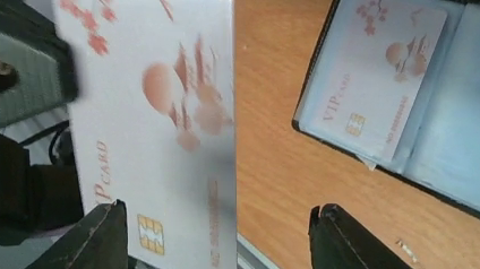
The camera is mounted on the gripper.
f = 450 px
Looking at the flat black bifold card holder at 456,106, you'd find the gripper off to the left in this shot.
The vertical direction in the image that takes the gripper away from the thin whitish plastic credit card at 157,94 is down.
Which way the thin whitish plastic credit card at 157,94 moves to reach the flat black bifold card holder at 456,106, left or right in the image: right.
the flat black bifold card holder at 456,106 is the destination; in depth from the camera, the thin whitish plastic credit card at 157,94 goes farther
